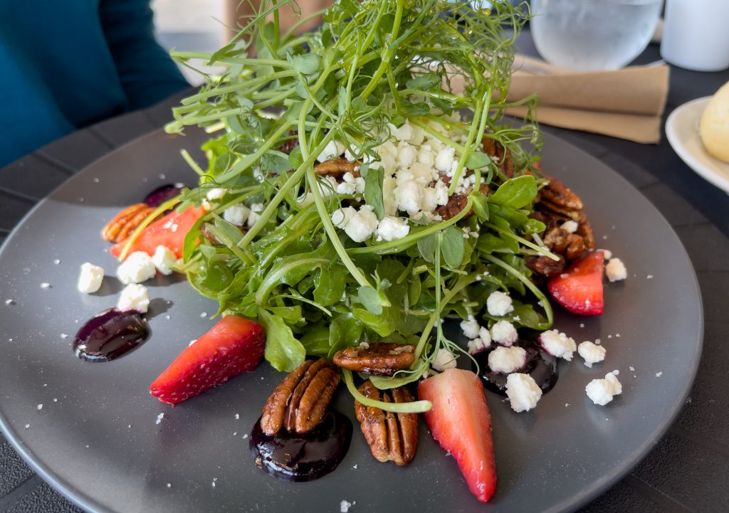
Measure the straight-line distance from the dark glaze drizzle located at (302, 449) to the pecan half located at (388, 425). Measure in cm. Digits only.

2.7

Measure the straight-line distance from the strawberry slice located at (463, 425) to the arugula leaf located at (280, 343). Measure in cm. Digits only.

7.1

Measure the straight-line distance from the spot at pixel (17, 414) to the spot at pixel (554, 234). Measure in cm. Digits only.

20.3

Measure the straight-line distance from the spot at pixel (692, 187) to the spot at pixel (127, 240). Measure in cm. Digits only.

26.7

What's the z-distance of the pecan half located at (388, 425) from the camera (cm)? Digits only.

25.9

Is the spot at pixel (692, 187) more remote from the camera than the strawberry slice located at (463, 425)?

Yes

